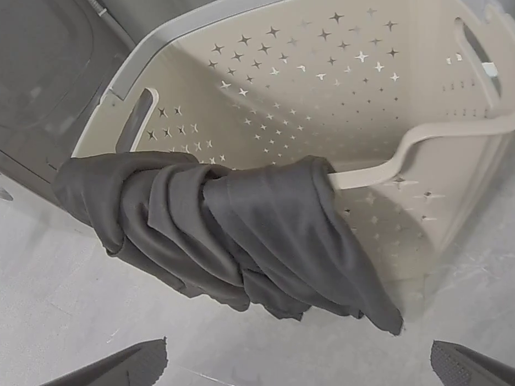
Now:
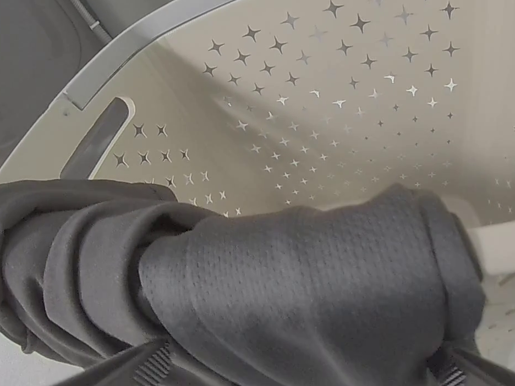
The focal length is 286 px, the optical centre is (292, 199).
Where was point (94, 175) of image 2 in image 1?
[136, 147]
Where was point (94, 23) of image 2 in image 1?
[102, 11]
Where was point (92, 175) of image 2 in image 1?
[134, 147]
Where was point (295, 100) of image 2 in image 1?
[278, 87]
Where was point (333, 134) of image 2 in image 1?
[307, 111]
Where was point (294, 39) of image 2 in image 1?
[276, 44]
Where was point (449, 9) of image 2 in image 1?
[390, 24]
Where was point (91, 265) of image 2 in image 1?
[177, 194]
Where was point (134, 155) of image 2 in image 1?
[160, 131]
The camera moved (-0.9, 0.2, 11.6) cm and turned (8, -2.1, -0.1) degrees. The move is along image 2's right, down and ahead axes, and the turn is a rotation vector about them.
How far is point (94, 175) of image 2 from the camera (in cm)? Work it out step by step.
Match in image 1: (136, 147)
Lens distortion: too large to triangulate
Depth by eye: about 21.0 cm
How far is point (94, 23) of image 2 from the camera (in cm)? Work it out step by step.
Match in image 1: (102, 11)
Lens distortion: too large to triangulate
Depth by eye: about 43.2 cm
